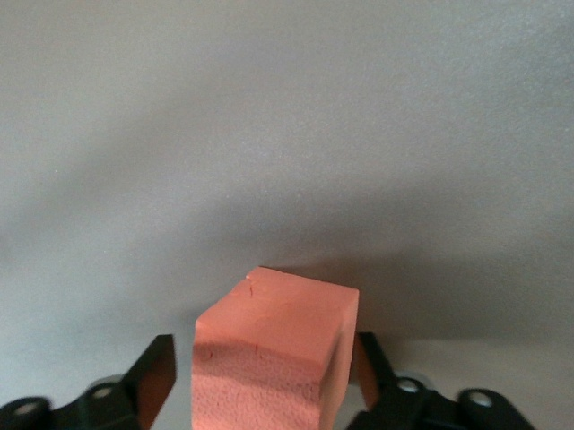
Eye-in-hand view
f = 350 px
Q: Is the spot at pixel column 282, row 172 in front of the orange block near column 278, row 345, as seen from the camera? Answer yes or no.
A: no
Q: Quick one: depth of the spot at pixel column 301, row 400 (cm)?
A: Maybe 11.7 cm.
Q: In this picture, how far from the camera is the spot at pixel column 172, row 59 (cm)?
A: I'd say 17.8 cm.
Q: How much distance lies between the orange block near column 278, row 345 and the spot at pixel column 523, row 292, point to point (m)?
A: They're about 0.109 m apart.
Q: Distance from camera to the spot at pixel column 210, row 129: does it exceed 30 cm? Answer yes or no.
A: no
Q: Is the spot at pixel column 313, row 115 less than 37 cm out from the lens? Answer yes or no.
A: yes
